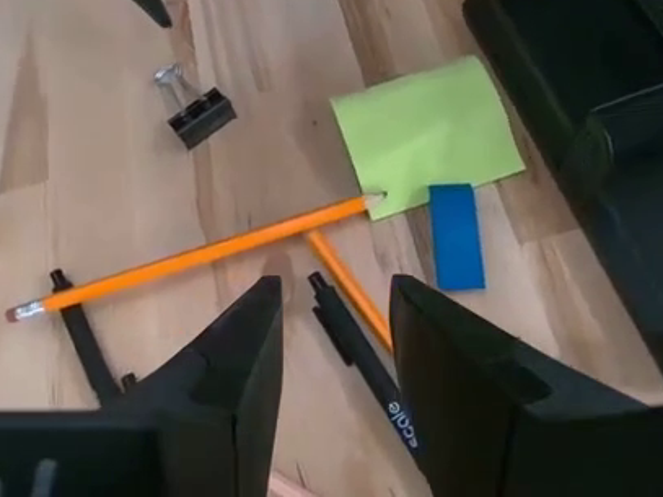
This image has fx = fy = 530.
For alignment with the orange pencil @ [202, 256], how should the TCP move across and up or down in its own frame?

left 5.3cm / down 5.3cm

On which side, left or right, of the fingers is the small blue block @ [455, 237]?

right

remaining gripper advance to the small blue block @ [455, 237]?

approximately 11.9cm

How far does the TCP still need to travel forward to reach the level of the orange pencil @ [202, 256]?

approximately 12.8cm

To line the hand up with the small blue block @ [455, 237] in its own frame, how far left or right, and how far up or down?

right 6.0cm / down 3.9cm

